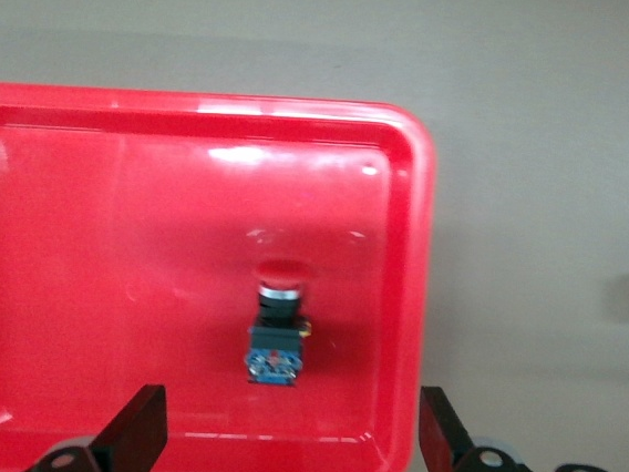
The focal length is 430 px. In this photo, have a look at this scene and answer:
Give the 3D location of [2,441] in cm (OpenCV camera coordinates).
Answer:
(-21.9, 14.5, 30.4)

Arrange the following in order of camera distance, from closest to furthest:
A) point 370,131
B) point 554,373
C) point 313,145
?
point 370,131 < point 313,145 < point 554,373

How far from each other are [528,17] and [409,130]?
120 millimetres

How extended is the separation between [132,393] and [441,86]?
1.002ft

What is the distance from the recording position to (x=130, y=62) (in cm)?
28.2

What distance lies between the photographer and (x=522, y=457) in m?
0.32

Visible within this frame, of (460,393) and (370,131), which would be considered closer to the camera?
(370,131)

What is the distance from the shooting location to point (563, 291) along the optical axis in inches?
12.02

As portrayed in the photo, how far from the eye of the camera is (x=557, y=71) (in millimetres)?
286

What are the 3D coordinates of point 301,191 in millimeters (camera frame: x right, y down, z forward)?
(-9, -30, 293)

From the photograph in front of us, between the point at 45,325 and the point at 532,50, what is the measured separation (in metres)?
0.39

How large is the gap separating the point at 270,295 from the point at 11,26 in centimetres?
24.2

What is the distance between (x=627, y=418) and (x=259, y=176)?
0.33 meters

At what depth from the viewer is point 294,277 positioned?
0.987 feet

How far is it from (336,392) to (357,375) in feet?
0.07

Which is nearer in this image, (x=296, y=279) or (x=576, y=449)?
(x=296, y=279)

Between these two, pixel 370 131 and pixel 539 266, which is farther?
pixel 539 266

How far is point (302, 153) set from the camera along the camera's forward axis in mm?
289

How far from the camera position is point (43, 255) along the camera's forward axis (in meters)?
0.30

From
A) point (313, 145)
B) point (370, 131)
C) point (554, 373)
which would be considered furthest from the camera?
point (554, 373)

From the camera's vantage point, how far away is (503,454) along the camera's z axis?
10.4 centimetres

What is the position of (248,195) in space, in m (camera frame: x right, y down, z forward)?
(-0.045, -0.027, 0.293)

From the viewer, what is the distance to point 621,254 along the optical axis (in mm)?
302
